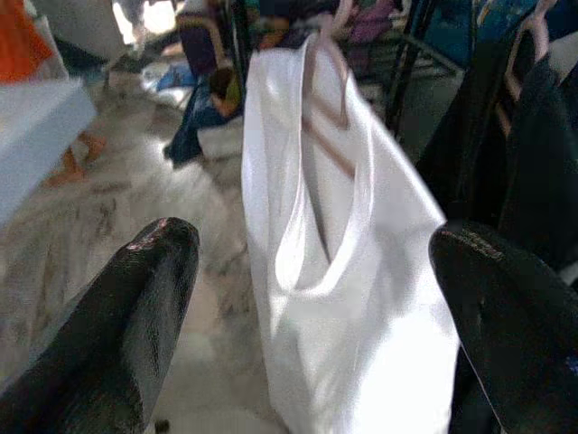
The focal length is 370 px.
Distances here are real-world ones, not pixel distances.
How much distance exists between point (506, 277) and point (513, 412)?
2.6cm

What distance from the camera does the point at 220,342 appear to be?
38.83 inches

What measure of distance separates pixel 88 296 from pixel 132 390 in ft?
0.06

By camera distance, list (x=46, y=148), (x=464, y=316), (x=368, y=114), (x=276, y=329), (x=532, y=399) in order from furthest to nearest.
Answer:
1. (x=276, y=329)
2. (x=46, y=148)
3. (x=368, y=114)
4. (x=464, y=316)
5. (x=532, y=399)

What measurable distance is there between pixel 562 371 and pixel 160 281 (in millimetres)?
73

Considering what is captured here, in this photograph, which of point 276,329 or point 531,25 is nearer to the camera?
point 531,25

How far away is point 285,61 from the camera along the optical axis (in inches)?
13.62

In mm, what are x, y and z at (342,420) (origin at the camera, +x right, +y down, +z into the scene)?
(47, 190, 343)

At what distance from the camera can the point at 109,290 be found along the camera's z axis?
0.215ft

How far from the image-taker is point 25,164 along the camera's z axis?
348 millimetres

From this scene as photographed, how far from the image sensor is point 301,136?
39.1 cm

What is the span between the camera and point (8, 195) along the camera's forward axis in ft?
1.06

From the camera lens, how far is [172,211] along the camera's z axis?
4.689 ft

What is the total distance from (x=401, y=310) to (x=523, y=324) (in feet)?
0.78

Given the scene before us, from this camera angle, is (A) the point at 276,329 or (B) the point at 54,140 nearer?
(B) the point at 54,140

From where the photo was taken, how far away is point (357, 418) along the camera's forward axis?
0.34 meters

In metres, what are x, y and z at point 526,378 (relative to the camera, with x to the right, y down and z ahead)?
(0.042, 0.029, 0.065)

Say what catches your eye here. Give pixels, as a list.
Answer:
- pink hanger [325,100]
